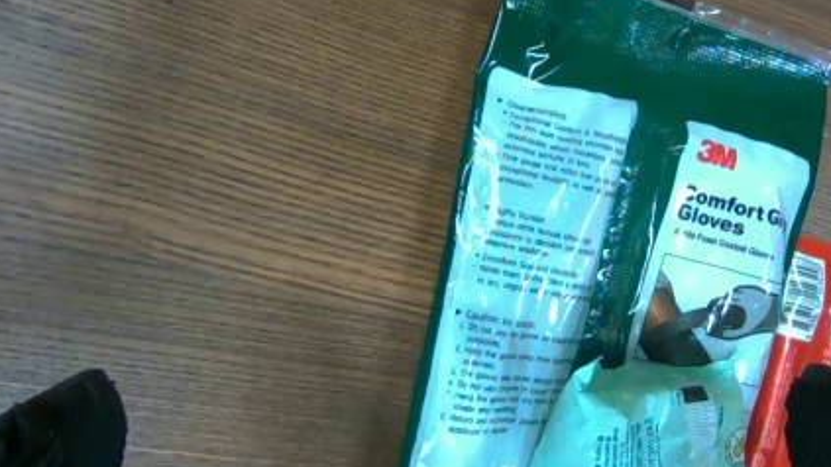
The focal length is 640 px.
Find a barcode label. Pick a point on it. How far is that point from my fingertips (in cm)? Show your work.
Where the fingertips would meet: pixel (454, 405), depth ≈ 9.5 cm
Barcode label: pixel (806, 273), depth ≈ 23.8 cm
Ahead = object depth − fingertip depth = 23.8 − 9.5 = 14.3 cm
Right of the fingertips ≈ 13.1 cm
Down from the fingertips ≈ 0.1 cm
Straight-line distance = √(ahead² + right² + down²) = √(14.3² + 13.1² + 0.1²) = 19.4 cm
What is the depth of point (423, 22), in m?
0.207
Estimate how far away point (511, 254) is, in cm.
19.8
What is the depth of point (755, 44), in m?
0.232
